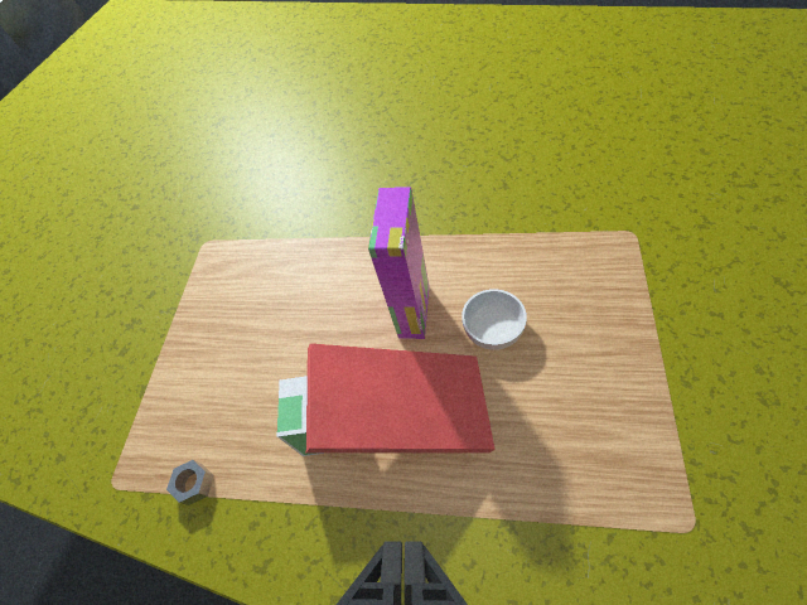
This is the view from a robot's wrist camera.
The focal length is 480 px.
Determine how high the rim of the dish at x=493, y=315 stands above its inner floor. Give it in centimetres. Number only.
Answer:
2.0
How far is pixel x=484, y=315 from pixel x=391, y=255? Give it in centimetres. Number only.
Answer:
15.9
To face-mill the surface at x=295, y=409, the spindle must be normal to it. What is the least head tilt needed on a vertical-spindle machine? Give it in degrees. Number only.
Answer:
0
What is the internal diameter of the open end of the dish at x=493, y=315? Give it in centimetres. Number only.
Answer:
5.7
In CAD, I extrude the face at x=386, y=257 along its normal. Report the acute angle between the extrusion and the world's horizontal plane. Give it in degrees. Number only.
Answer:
0
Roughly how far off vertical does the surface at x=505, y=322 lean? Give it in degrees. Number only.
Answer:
90
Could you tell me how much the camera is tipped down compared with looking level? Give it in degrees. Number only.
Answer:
57
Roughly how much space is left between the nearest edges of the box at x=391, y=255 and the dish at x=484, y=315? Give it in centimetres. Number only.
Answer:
3.8
